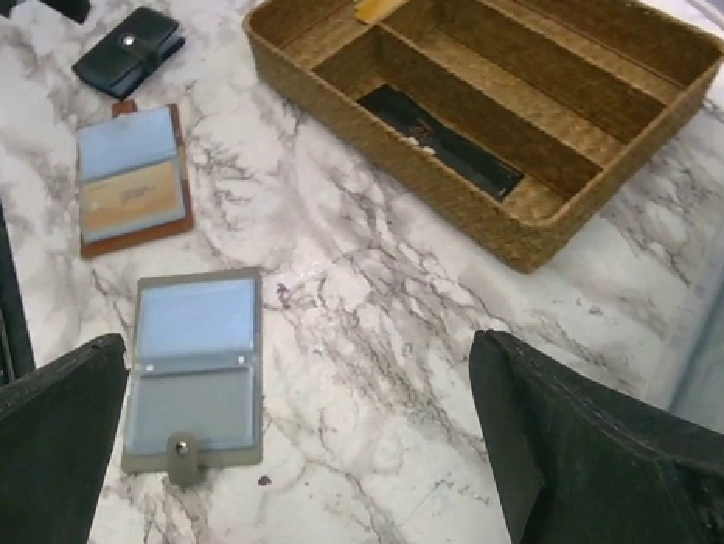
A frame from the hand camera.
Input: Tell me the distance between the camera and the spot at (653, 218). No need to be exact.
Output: 51 centimetres.
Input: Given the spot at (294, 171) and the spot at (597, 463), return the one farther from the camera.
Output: The spot at (294, 171).
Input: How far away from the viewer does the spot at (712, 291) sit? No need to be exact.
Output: 35 centimetres.
